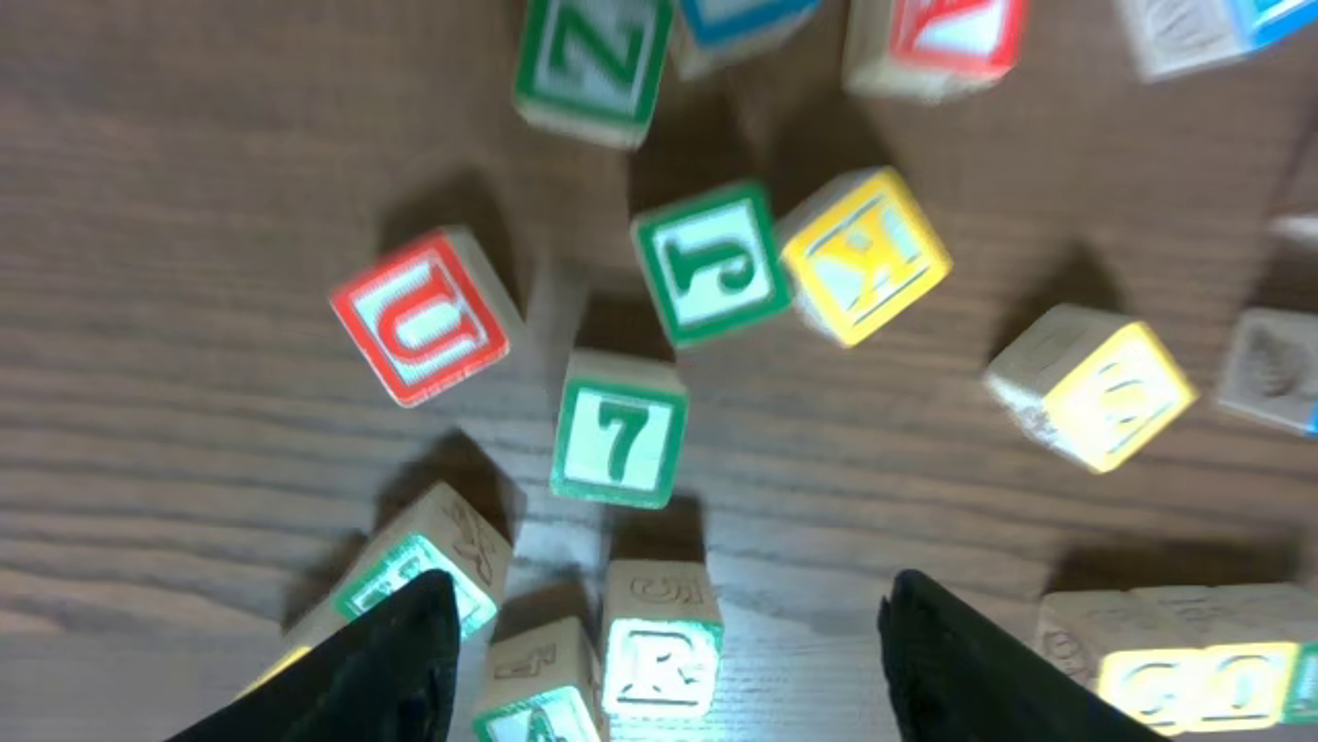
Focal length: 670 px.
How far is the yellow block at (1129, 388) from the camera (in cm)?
16.8
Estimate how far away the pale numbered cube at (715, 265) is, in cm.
15.3
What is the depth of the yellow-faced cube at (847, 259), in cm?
15.4
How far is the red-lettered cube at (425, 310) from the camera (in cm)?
14.8
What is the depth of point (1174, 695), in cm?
19.4
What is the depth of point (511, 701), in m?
0.176
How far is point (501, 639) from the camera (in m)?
0.203
